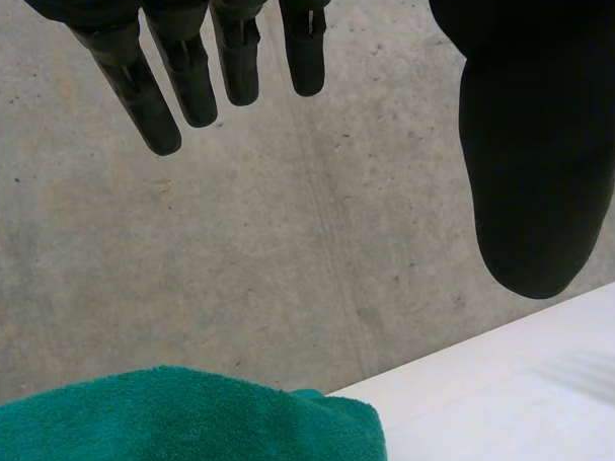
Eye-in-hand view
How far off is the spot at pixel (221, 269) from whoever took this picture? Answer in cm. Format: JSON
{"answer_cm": 65.5}
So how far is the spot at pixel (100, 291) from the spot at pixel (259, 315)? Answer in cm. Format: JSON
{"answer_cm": 24.9}
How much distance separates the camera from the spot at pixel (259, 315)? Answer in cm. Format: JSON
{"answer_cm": 66.5}
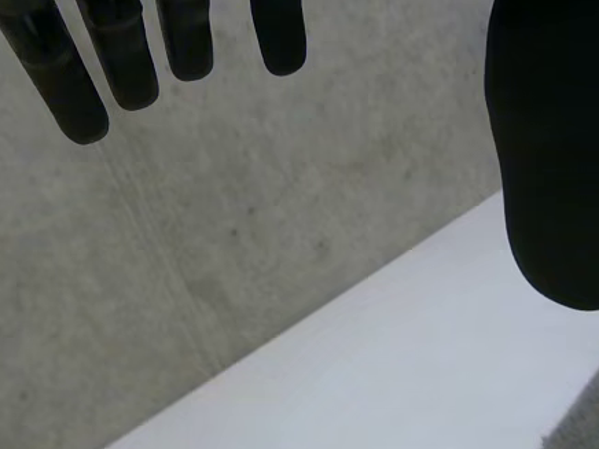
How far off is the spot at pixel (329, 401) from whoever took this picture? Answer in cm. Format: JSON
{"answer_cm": 48.5}
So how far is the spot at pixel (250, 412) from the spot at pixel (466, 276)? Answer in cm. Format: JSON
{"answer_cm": 29.3}
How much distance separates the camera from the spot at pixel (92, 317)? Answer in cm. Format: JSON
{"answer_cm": 61.9}
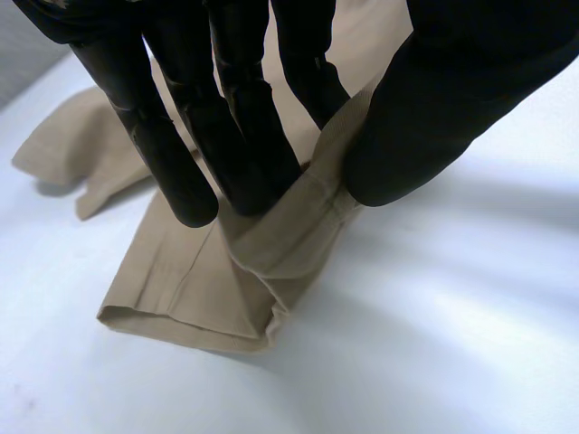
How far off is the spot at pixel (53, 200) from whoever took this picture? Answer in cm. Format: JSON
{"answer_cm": 40.0}
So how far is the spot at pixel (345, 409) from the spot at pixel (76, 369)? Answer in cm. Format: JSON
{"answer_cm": 20.2}
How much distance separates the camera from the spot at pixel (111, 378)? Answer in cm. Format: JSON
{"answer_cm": 24.8}
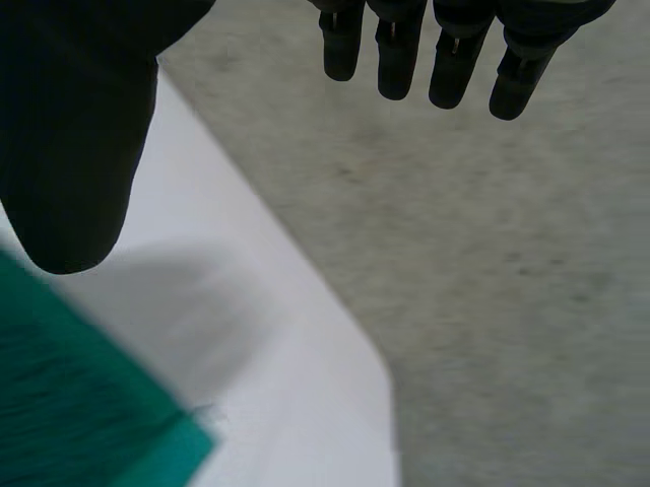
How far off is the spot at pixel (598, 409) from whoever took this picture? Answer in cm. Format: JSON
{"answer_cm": 49.9}
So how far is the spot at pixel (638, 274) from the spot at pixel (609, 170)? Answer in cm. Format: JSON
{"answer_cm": 12.8}
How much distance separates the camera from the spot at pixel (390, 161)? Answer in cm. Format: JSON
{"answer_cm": 49.0}
